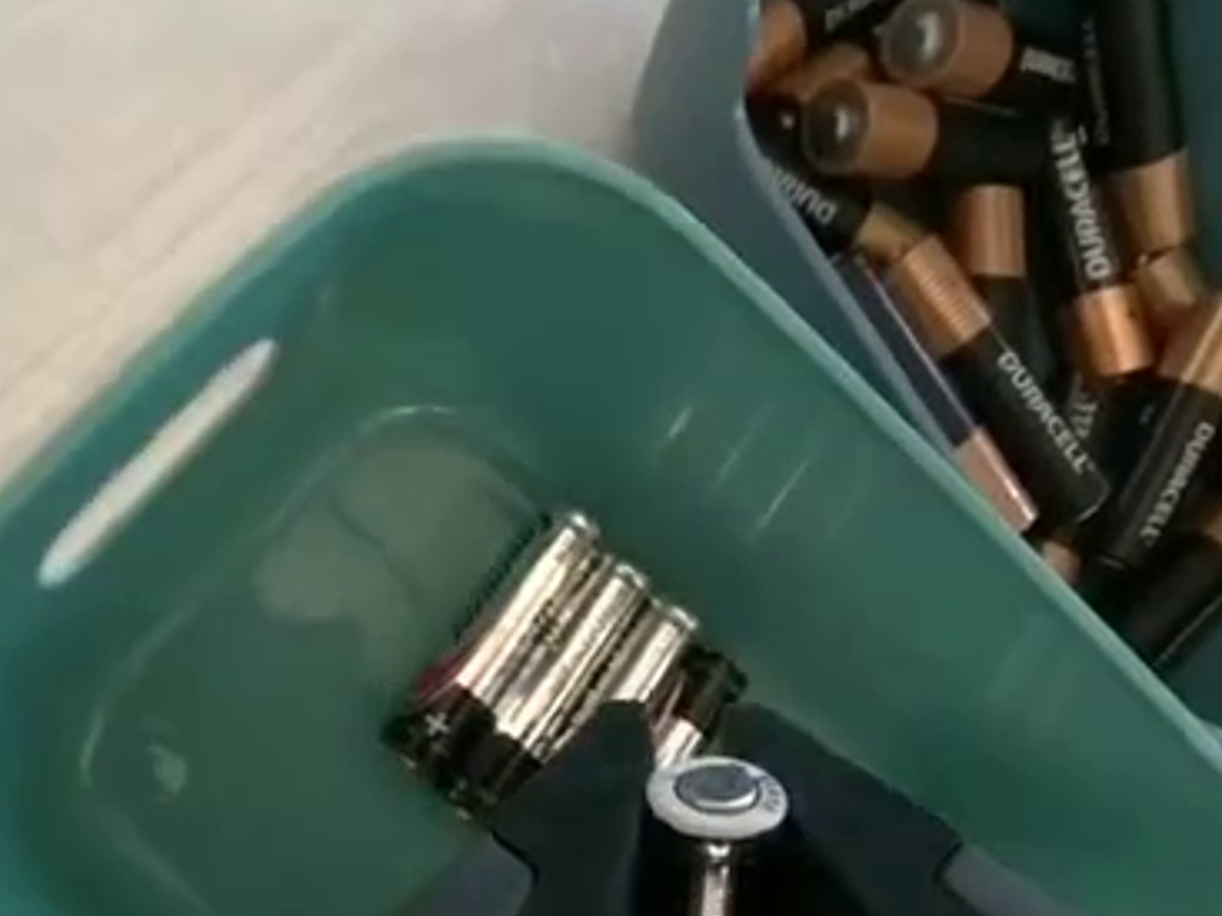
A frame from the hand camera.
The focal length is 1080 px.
**Question:** If I put my fingers on the right side of the small cylinder seen at 884,128, from the camera's view, are they between the small cylinder seen at 884,128 and the black-and-copper battery seen at 1127,41?
**Answer:** Yes

**Question:** Someone sees this photo directly on a screen. Which half, left or right, should they look at to find the black-and-copper battery seen at 1127,41?
**Answer:** Right

**Question:** Which way, left or right, should the robot turn its wrist to bring the small cylinder seen at 884,128 to the middle of the picture?
**Answer:** Right

